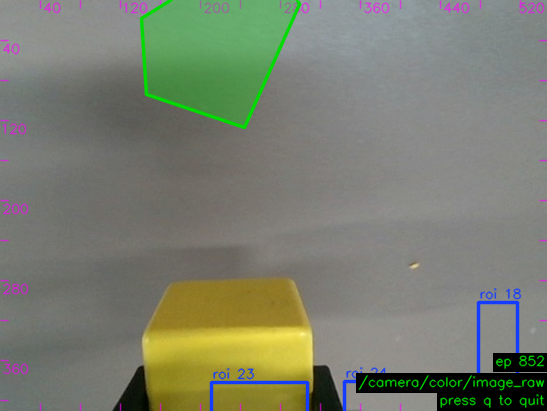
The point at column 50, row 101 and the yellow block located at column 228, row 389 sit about 150 mm from each other.
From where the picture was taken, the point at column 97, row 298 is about 232 mm away.
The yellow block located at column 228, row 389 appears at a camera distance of 132 mm.
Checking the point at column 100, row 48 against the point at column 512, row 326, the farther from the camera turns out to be the point at column 512, row 326.
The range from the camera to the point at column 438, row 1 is 195 mm.
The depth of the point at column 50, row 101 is 201 mm.
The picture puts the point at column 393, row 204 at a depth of 223 mm.
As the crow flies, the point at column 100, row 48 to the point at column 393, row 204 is 153 mm.
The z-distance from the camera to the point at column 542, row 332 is 251 mm.
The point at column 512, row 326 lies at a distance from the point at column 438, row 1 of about 175 mm.
